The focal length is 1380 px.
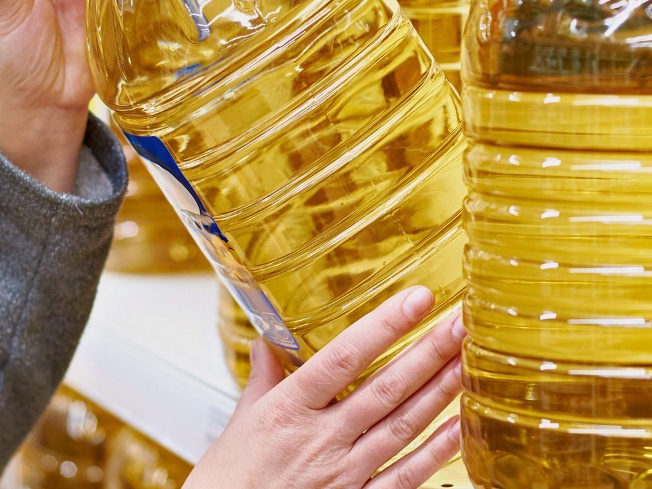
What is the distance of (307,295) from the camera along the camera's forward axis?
0.99 metres

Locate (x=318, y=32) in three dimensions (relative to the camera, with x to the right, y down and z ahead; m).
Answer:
(0.00, -0.15, 0.99)

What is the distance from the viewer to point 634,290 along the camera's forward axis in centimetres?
78

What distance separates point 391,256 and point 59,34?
42 centimetres

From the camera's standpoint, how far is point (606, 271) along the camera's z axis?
0.78 meters

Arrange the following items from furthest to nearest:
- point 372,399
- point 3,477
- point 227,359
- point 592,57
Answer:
point 3,477 → point 227,359 → point 372,399 → point 592,57

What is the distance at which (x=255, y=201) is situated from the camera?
985 millimetres

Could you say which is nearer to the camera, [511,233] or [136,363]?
[511,233]

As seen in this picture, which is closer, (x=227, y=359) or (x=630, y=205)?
(x=630, y=205)

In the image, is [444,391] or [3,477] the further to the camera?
[3,477]

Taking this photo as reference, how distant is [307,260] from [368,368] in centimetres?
9

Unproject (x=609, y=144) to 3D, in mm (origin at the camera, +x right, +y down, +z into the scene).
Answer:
(162, -57, 781)

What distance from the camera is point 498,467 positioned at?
0.84 m

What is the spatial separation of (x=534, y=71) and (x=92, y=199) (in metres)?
0.57

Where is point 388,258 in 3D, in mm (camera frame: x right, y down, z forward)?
(45, 10, 985)

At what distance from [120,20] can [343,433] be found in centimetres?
36

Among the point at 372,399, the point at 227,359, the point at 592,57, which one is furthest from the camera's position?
the point at 227,359

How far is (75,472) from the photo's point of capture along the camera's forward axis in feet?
6.14

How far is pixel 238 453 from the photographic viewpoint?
0.96 m

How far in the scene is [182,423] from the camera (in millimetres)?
1208

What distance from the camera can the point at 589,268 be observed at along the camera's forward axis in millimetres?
785

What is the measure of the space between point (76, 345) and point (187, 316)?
0.16 metres

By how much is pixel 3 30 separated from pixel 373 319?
491 millimetres
